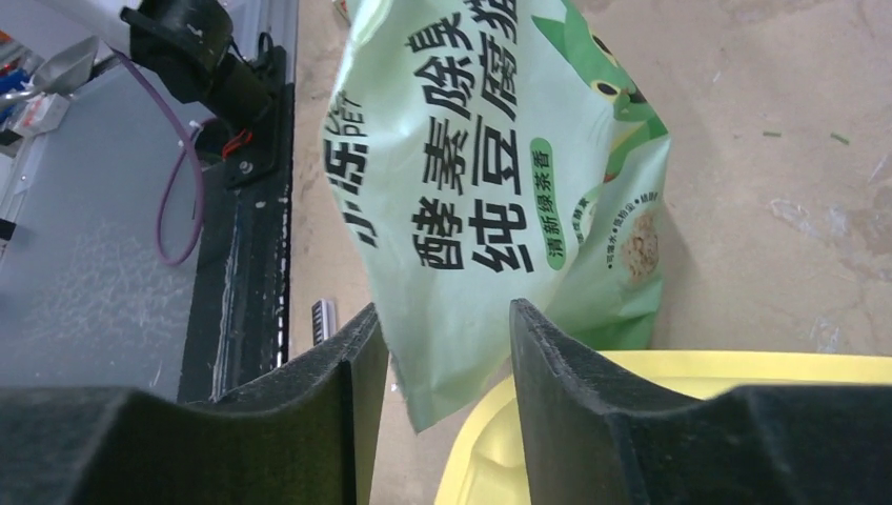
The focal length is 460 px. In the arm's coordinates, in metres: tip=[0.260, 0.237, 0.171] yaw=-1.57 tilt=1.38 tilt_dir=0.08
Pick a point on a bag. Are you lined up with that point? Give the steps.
Bag: at (497, 139)
Spot straight below the gripper: (449, 306)
Error right in the image ~ 0.021 m
Error up in the image ~ 0.059 m
Image right, in the arm's axes = (cos(yaw), sin(yaw)) = (cos(-1.57), sin(-1.57)) = (0.001, -1.000)
Image up, in the arm's axes = (-sin(yaw), cos(yaw)) = (1.000, 0.001)
Move = error right * image right + error up * image up = 0.021 * (0.001, -1.000) + 0.059 * (1.000, 0.001) = (0.059, -0.021) m
Target = tip + move = (0.260, 0.237) + (0.059, -0.021) = (0.319, 0.216) m
Length of the move = sqrt(0.059**2 + (-0.021)**2) = 0.063 m
Lined up (within 0.02 m)? 0.063 >= 0.02, so no
